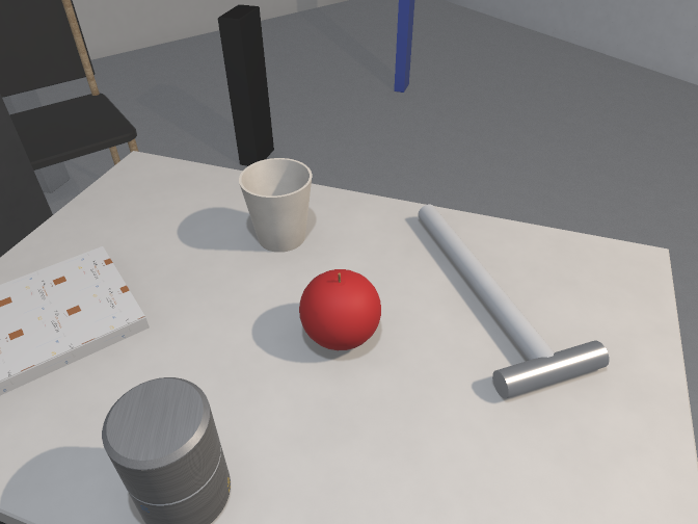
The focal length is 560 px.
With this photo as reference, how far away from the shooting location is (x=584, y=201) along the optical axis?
7.748ft

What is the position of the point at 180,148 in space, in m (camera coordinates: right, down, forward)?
(-0.835, -0.563, 2.728)

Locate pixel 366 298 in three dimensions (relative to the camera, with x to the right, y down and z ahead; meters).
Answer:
(0.016, 0.035, 0.532)

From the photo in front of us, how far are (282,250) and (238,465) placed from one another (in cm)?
28.5

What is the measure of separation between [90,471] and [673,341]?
0.573 metres

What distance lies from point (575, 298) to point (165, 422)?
0.458m

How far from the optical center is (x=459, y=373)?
548 mm

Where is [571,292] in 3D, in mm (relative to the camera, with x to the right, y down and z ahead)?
(252, 35, 634)

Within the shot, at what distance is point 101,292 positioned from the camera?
61.1cm

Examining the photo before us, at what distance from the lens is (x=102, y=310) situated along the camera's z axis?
0.591m

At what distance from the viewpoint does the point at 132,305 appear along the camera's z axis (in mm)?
597

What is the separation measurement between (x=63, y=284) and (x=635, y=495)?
1.975 ft

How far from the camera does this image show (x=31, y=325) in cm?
57.4

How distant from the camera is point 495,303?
591mm

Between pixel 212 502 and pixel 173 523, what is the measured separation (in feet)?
0.100

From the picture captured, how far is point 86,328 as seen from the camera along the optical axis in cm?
57.2

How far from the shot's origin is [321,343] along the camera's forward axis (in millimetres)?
543
